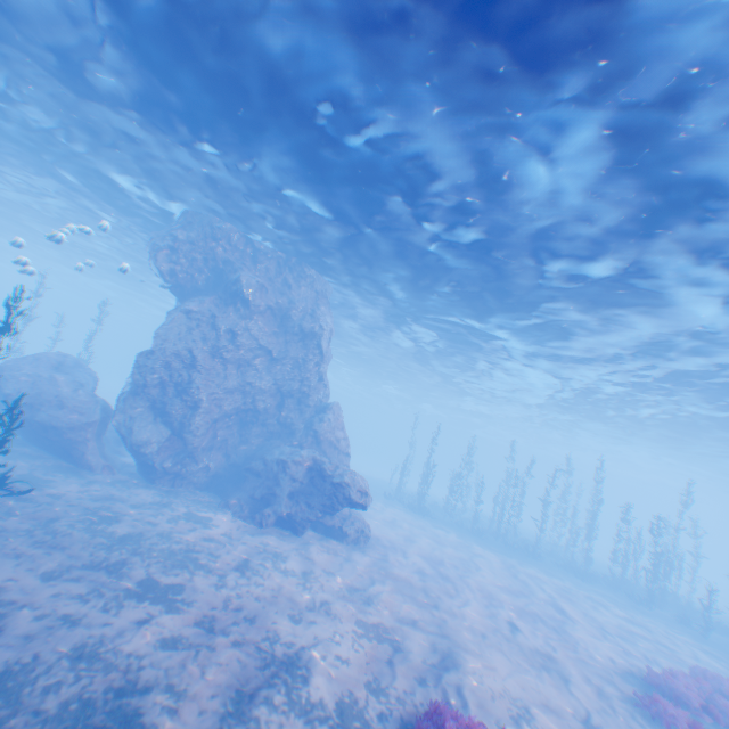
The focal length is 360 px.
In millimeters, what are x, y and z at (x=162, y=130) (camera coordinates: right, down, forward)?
(-7298, -8449, 13156)

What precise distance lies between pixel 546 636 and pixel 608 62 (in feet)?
54.0

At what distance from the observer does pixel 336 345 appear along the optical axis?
3944 centimetres

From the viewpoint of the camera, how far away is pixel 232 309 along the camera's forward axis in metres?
17.9

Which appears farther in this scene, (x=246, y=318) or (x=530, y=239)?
(x=246, y=318)

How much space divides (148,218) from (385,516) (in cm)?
2360

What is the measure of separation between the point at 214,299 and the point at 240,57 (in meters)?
10.6

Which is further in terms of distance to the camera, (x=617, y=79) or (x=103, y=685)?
(x=617, y=79)

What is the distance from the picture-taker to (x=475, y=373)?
3212 centimetres

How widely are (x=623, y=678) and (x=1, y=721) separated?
15.4 meters

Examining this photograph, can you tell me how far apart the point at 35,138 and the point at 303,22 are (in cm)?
1636

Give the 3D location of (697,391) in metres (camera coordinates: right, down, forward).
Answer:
(18.85, 1.51, 20.62)

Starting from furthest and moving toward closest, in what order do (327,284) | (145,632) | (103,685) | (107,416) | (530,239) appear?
(327,284), (107,416), (530,239), (145,632), (103,685)

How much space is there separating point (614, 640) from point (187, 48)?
81.4 feet

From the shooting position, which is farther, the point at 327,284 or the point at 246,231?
the point at 327,284

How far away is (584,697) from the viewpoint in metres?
9.53

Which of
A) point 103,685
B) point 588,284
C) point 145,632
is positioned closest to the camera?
point 103,685

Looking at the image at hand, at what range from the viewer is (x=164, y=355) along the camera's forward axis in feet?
52.0

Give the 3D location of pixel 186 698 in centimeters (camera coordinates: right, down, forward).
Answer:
(-279, 524, 571)

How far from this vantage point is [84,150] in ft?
53.4

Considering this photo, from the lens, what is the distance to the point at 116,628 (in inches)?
265

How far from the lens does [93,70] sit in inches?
446

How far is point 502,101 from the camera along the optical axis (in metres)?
8.29
